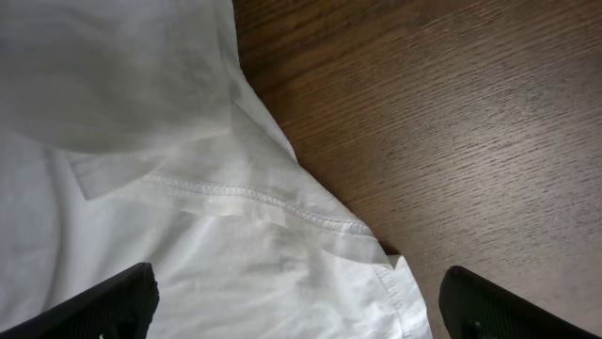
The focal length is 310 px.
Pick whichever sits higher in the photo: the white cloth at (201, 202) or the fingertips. the white cloth at (201, 202)
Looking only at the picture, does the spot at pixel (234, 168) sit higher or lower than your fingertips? higher
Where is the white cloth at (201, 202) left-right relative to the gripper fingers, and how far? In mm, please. left: 54
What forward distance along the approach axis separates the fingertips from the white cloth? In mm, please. 75
